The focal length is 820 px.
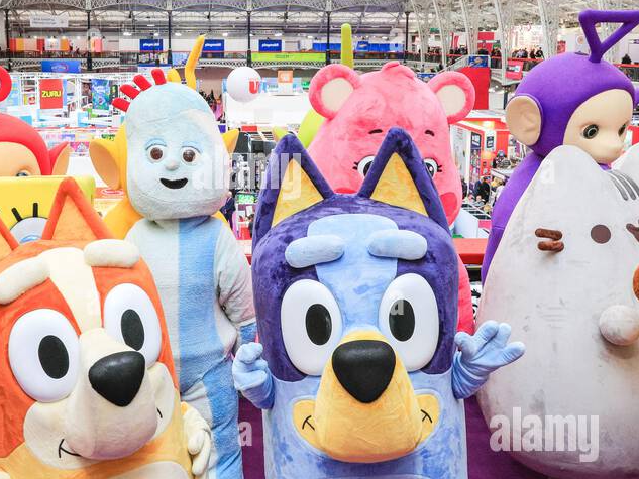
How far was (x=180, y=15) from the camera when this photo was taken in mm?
33643

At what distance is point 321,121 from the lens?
198 inches

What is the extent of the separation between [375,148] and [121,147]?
120cm

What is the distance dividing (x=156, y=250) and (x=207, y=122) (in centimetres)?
53

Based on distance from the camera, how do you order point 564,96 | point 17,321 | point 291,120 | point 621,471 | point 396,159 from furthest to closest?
point 291,120 > point 564,96 > point 621,471 > point 396,159 > point 17,321

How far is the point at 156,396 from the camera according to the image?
2.18 meters

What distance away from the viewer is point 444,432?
7.68ft

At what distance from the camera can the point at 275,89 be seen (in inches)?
545

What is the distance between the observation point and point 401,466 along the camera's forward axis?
2.27 metres

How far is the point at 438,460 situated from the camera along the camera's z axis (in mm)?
2328

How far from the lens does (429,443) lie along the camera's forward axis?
2.31 metres

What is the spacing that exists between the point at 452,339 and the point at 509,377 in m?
0.78

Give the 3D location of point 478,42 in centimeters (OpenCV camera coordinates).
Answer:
(532, -664, 2804)

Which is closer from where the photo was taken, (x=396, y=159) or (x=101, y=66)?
(x=396, y=159)

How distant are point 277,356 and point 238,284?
3.25 feet

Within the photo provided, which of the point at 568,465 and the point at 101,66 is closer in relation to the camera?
the point at 568,465

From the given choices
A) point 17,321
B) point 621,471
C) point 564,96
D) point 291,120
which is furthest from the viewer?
point 291,120

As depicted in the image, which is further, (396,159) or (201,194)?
(201,194)

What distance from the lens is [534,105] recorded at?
3.71 metres

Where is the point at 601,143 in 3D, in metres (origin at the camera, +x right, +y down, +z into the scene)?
(1.23, -0.43, 3.73)

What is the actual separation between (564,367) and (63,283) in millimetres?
1762

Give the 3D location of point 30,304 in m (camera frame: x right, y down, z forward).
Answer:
(-0.75, 0.17, 2.07)

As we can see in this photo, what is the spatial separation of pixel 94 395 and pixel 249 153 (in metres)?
6.09
